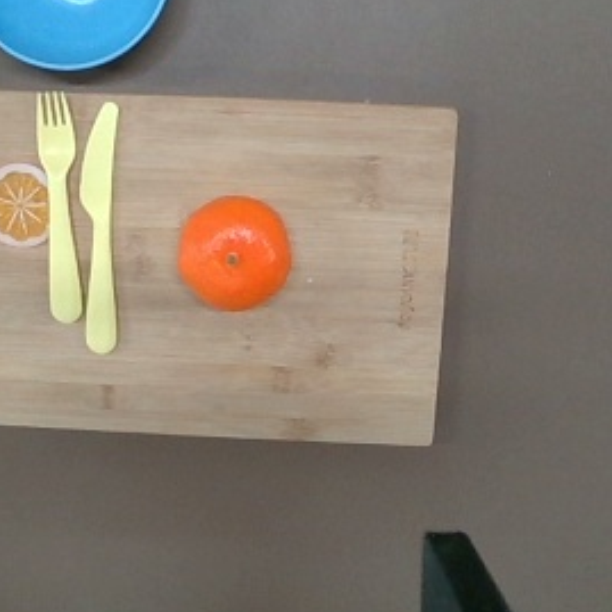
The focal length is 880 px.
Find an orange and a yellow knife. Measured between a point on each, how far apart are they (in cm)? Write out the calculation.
Orange: pixel (237, 242), depth ~ 55.1 cm
Yellow knife: pixel (94, 192), depth ~ 60.3 cm
Difference across the image ~ 10.2 cm
Depth difference = 60.3 - 55.1 = 5.2 cm
Distance = sqrt(difference across the image**2 + depth difference**2) = sqrt(10.2**2 + 5.2**2) = 11.4 cm
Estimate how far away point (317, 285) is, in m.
0.61
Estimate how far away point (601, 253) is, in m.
0.61
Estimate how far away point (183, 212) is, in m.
0.61
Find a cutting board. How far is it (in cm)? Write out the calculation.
Location: (337, 358)
Opposite edges: (205, 436), (220, 100)
Size in the image = sqrt((220 - 205)**2 + (436 - 100)**2) = 336 px
Actual size ~ 23.7 cm
Depth = focal length * actual size / size in the image = 880 * 23.7 / 336 = 62.1 cm
